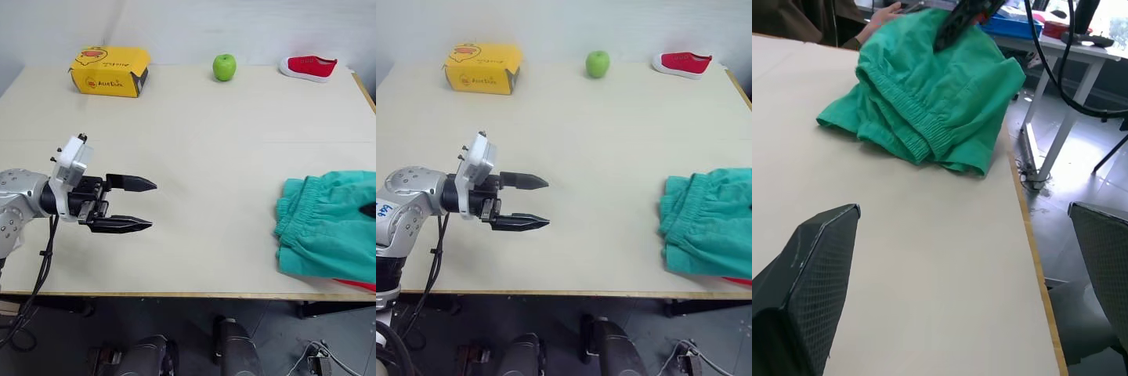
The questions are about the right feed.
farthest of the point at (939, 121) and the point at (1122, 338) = The point at (939, 121).
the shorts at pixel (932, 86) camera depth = 14.6 inches.
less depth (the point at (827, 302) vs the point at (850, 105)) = The point at (827, 302).
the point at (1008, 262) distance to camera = 10.7 inches.
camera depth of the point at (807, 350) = 2.4 inches.
